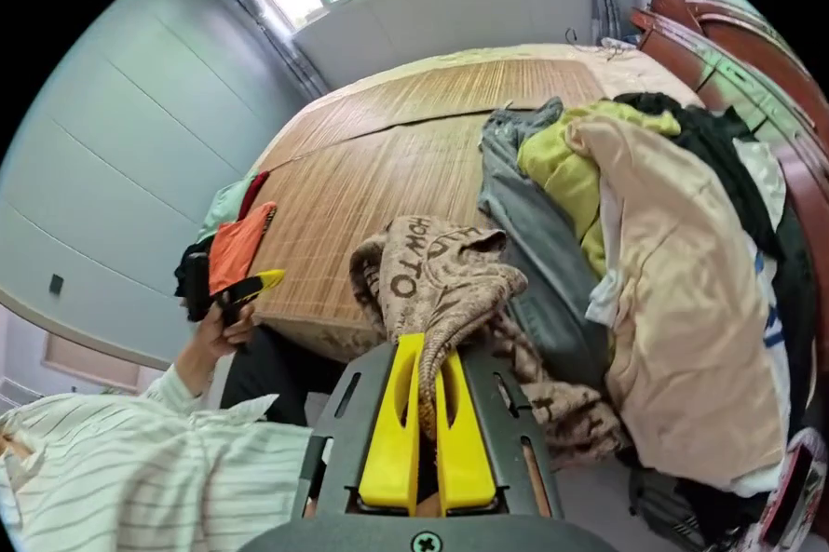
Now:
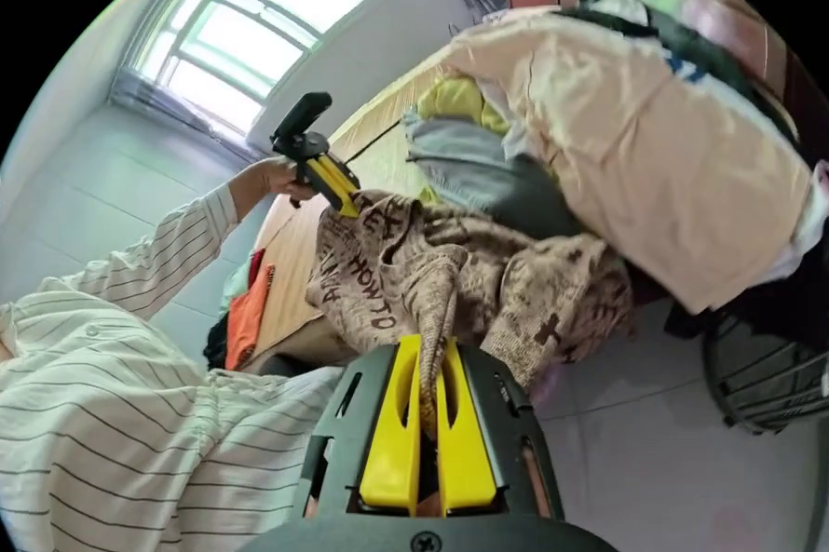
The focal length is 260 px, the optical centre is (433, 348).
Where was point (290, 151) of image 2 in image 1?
moved
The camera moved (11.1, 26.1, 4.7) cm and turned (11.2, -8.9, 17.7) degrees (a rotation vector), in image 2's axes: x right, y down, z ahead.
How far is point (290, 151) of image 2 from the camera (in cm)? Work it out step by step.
In image 1: it moved, so can't triangulate
Estimated depth ≈ 25.4 cm
